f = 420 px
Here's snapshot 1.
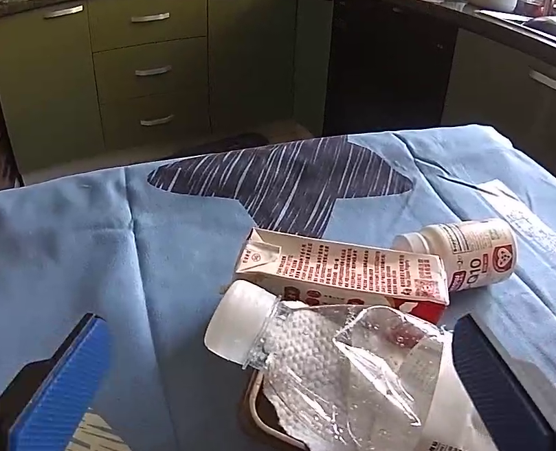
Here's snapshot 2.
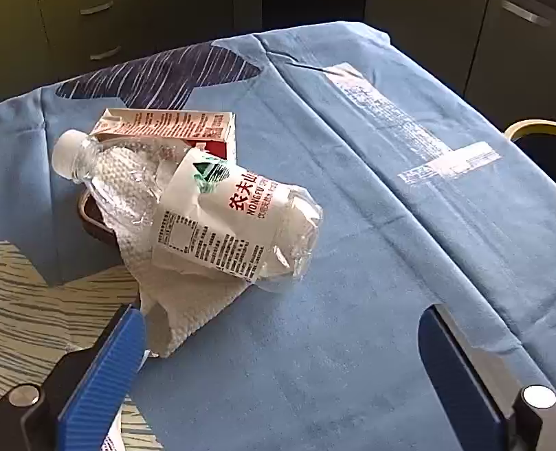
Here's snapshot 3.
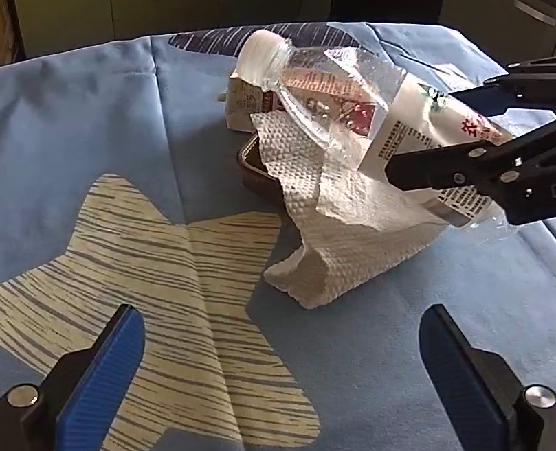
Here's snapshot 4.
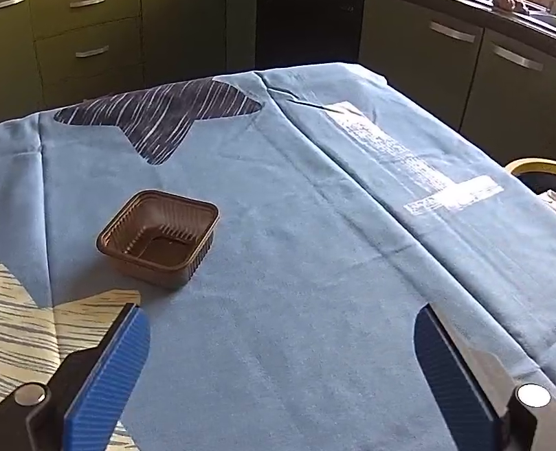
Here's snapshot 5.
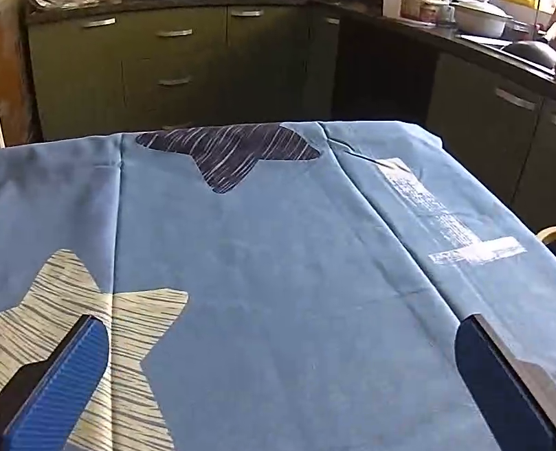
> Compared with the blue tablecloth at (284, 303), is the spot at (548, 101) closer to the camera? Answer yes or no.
no
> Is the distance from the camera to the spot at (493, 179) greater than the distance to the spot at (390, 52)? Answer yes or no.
no
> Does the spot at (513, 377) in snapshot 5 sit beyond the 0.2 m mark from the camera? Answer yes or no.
no
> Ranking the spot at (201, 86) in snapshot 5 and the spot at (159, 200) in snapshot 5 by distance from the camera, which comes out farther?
the spot at (201, 86) in snapshot 5
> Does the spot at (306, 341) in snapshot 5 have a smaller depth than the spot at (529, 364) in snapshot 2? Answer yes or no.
no
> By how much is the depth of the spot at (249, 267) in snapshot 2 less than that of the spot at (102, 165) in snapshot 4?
0.134 m
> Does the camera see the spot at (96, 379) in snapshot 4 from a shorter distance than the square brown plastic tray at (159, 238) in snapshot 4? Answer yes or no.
yes
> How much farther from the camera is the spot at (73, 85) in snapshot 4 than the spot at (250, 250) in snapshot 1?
1.337 m
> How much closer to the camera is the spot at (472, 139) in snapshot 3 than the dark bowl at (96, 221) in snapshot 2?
0.066 m
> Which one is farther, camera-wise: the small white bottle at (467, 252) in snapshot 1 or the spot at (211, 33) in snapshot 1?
the spot at (211, 33) in snapshot 1
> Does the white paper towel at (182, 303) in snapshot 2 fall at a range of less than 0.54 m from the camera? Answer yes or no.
yes
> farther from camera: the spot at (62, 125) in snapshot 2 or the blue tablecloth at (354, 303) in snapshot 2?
the spot at (62, 125) in snapshot 2
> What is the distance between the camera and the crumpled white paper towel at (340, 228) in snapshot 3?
approx. 0.237 m
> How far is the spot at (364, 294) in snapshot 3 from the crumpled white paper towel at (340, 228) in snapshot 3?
approx. 0.043 m
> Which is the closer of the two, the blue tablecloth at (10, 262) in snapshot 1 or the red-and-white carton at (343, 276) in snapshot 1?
the red-and-white carton
